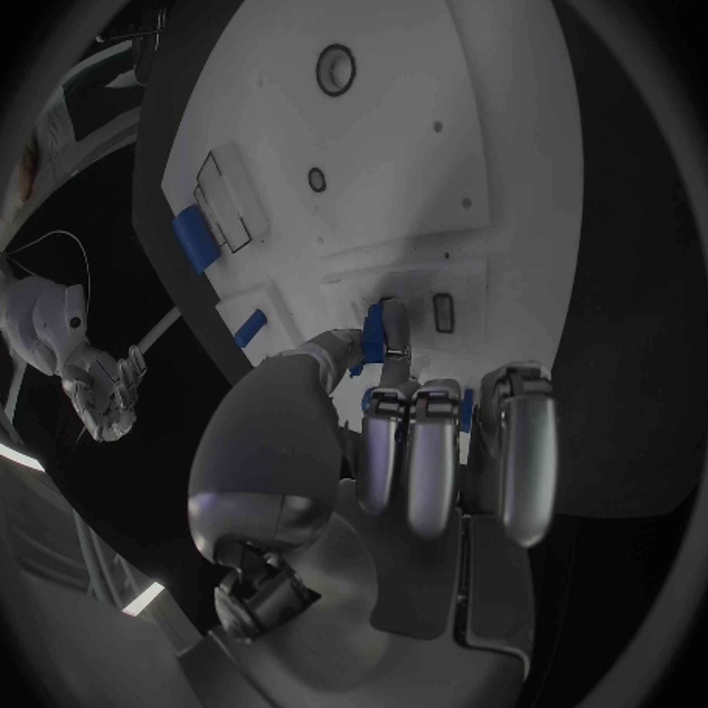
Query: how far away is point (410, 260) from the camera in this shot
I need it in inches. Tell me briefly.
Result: Looking through the camera, point (410, 260) is about 4.7 inches away.
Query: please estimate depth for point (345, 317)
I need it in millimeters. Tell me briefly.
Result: Point (345, 317) appears at a camera distance of 167 millimeters.
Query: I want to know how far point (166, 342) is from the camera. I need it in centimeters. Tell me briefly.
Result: Relative to the camera, point (166, 342) sits at a depth of 114.6 centimeters.
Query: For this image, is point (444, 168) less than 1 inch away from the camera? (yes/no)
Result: No
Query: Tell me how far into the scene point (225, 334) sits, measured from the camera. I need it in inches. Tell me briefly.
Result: From the viewpoint of this photo, point (225, 334) is 14.7 inches away.
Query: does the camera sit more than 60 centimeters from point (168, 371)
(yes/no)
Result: Yes
